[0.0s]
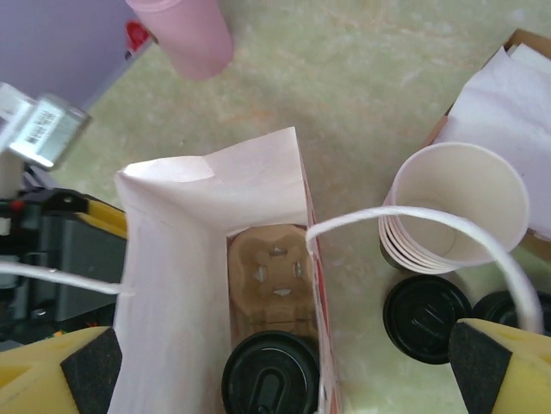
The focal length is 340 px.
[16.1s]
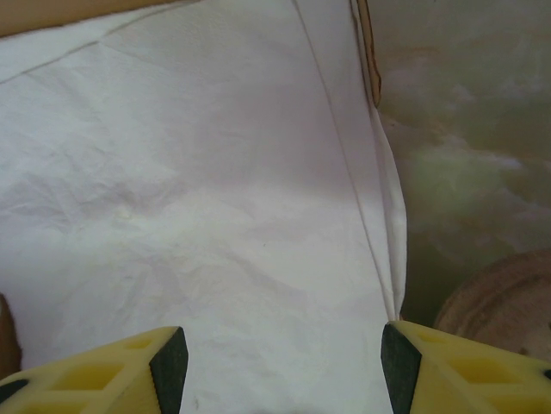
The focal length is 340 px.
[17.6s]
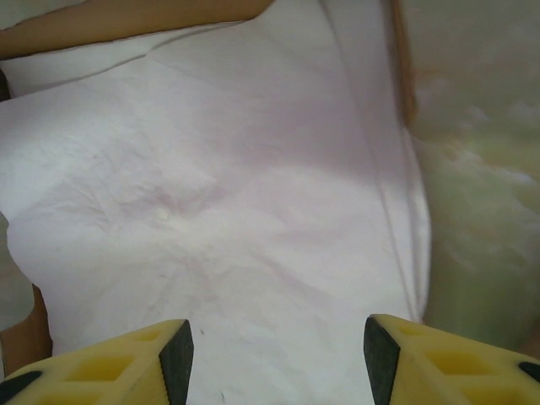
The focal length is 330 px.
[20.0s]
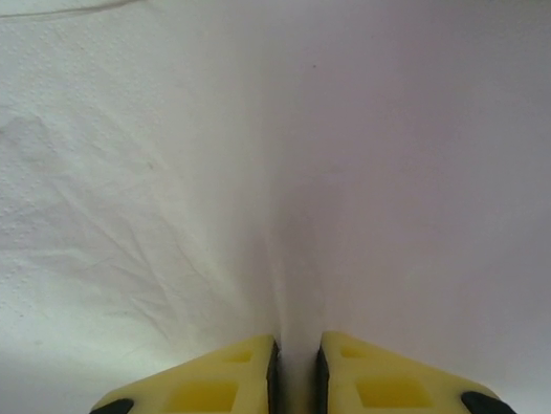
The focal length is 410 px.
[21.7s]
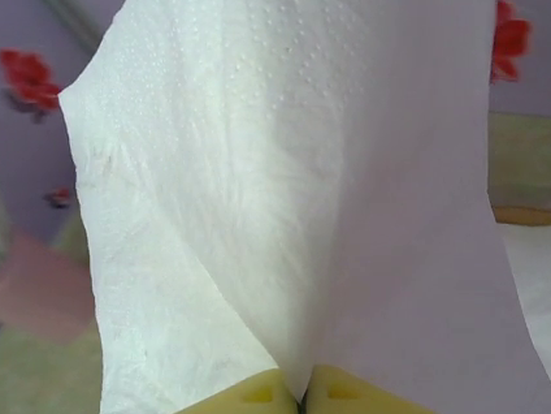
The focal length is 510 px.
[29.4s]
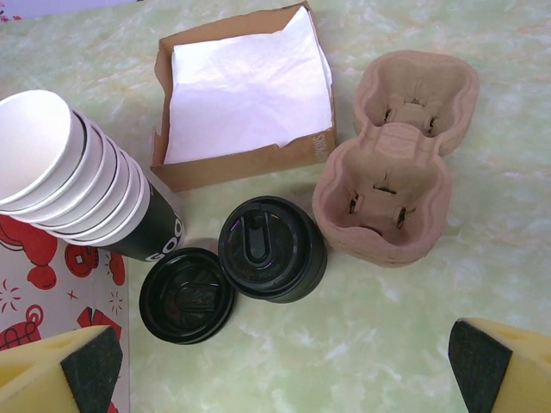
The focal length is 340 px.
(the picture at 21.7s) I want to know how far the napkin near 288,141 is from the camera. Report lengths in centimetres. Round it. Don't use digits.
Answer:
Eight centimetres.
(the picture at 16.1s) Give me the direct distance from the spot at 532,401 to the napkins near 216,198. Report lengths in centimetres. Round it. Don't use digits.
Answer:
Twelve centimetres.
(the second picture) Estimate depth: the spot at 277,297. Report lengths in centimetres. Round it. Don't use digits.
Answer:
Fourteen centimetres.
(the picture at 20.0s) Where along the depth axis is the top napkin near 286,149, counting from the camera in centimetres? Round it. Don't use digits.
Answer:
Eleven centimetres.
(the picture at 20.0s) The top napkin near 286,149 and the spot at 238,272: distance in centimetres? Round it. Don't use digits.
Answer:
Three centimetres.
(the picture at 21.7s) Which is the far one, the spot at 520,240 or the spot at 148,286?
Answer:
The spot at 520,240.
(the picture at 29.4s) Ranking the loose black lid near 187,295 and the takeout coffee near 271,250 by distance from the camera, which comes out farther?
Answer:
The loose black lid.
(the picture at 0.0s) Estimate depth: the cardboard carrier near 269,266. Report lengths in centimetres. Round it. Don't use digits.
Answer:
Thirty-nine centimetres.
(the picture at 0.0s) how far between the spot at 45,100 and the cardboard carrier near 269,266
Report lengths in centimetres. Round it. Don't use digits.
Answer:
Twenty-seven centimetres.
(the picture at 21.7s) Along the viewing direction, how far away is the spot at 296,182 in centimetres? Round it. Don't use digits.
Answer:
Nine centimetres.
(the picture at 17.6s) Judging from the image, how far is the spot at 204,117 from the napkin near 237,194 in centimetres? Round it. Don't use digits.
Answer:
Four centimetres.
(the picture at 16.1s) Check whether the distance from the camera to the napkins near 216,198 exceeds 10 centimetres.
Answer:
Yes.
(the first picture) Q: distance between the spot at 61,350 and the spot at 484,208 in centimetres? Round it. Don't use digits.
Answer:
Twenty-eight centimetres.
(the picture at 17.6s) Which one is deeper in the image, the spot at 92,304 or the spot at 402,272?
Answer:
The spot at 92,304.
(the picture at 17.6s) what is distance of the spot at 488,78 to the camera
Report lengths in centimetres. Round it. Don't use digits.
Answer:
Sixteen centimetres.
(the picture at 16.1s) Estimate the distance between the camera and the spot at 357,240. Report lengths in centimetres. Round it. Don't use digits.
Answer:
Thirteen centimetres.
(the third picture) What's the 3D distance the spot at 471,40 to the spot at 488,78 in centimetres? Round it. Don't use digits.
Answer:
Two centimetres.
